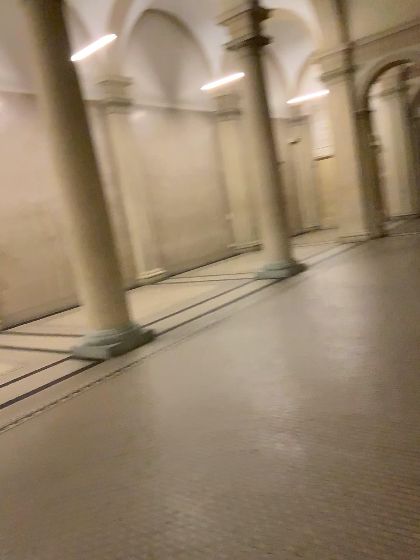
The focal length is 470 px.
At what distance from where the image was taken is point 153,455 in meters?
2.85

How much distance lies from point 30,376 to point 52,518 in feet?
8.95

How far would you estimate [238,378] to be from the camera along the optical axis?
3898 millimetres

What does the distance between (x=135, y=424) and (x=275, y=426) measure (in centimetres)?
104

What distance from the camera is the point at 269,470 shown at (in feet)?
8.09

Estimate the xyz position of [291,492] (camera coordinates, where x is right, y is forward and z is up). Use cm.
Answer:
(40, 225, -106)

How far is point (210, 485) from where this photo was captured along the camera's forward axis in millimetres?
2426

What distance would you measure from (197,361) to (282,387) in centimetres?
124

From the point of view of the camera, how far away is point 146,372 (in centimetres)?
452

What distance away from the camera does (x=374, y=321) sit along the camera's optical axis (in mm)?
4660

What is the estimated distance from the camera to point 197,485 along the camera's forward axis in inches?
96.3

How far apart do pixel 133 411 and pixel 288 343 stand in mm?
1697

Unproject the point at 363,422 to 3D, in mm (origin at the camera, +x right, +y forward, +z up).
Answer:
(924, 2789, -889)

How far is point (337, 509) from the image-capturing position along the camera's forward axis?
6.81 ft

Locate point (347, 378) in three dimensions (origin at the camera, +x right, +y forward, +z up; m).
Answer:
(1.03, 3.46, -0.78)

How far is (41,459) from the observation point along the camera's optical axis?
3.06 meters
